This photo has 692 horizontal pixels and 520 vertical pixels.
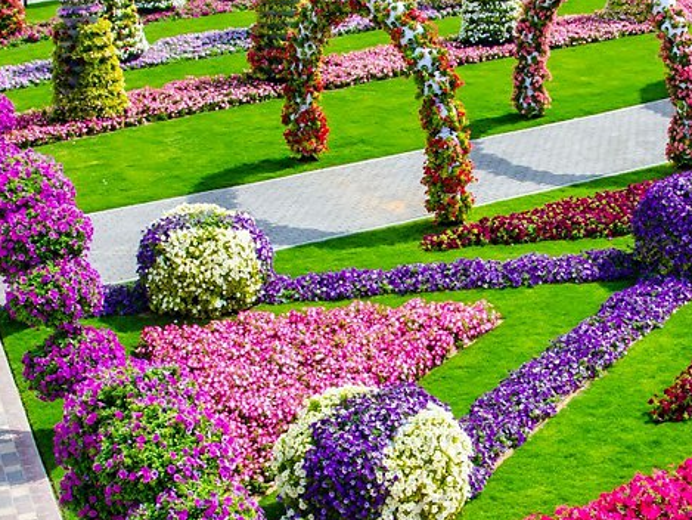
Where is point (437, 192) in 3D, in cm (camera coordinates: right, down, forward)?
(129, -94, 1838)

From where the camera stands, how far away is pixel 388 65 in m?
27.4

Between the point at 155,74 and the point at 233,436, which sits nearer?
the point at 233,436

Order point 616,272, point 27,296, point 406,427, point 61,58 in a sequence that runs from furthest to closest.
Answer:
point 61,58 > point 616,272 > point 27,296 > point 406,427

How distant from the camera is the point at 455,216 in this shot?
18405mm

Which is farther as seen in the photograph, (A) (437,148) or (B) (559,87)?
(B) (559,87)

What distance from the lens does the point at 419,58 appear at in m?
18.3

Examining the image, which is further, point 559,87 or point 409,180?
point 559,87

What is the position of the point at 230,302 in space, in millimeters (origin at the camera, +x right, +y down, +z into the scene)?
(-1368, 514, 16448)

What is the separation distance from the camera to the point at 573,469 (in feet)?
41.4

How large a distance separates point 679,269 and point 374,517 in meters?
6.58

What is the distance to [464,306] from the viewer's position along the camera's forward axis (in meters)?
16.0

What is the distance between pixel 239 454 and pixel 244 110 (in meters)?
13.3

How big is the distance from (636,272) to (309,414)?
5.96 metres

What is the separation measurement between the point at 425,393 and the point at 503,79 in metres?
15.2

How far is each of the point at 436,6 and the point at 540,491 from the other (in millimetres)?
20678

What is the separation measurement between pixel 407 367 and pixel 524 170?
23.1 ft

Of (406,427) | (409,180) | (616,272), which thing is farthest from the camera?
(409,180)

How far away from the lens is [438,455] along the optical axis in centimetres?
1161

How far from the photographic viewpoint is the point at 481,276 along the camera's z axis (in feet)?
55.1

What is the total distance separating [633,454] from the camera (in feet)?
41.9

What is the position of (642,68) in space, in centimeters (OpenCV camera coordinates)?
(609, -395, 2664)

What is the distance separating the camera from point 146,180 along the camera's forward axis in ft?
71.6
